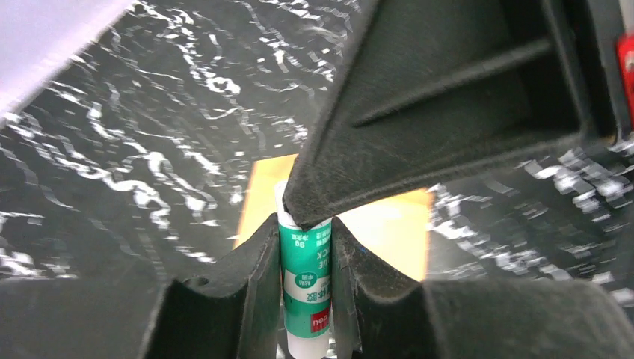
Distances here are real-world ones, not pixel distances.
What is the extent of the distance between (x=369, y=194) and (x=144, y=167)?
364mm

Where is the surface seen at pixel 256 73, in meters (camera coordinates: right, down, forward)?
(-0.074, -0.145, 0.431)

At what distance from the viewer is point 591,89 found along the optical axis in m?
0.07

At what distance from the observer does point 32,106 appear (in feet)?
1.31

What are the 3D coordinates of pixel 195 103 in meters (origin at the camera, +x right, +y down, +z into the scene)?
(-0.149, -0.102, 0.414)

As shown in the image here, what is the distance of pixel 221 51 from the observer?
0.44 metres

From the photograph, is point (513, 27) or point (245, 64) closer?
point (513, 27)

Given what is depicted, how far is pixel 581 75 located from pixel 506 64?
1.4cm

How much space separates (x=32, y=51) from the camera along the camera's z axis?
15.33 inches

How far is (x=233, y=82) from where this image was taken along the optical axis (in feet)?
1.40

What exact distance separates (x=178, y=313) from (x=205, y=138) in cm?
38.9

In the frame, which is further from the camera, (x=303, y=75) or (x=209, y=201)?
(x=303, y=75)

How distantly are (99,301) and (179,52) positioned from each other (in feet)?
1.54

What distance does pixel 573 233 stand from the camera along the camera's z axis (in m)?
0.41

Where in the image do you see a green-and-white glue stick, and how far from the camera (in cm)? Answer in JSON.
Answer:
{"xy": [305, 292], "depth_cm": 12.4}

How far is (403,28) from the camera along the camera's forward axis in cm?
8.3

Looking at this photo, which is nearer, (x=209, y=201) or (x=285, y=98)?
(x=209, y=201)

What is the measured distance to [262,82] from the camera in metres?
0.43
